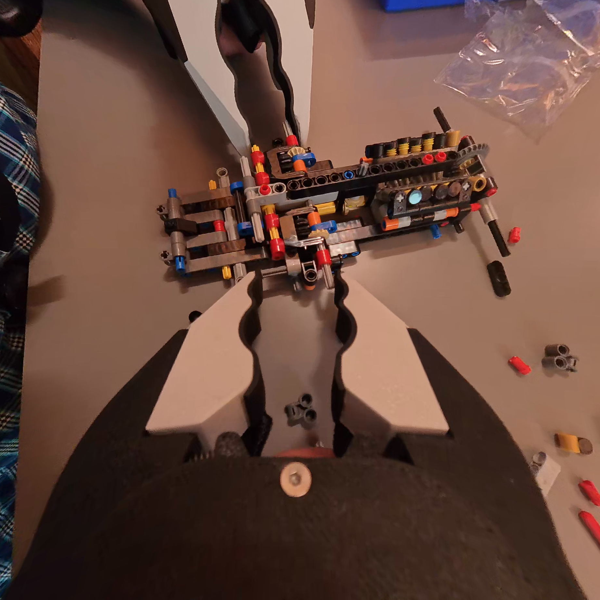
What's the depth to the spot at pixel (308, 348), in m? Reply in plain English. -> From where the picture was taken, the spot at pixel (308, 348) is about 0.155 metres away.
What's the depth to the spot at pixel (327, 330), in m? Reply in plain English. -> From where the picture was taken, the spot at pixel (327, 330) is about 0.158 metres away.
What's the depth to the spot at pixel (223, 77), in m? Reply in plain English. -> From where the picture was taken, the spot at pixel (223, 77) is about 0.149 metres away.
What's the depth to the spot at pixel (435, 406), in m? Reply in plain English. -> From where the picture was taken, the spot at pixel (435, 406) is about 0.067 metres away.
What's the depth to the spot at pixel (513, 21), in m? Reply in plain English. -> From where the picture was taken, the spot at pixel (513, 21) is about 0.232 metres away.
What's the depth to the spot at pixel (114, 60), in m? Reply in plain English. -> From where the picture was taken, the spot at pixel (114, 60) is about 0.215 metres away.
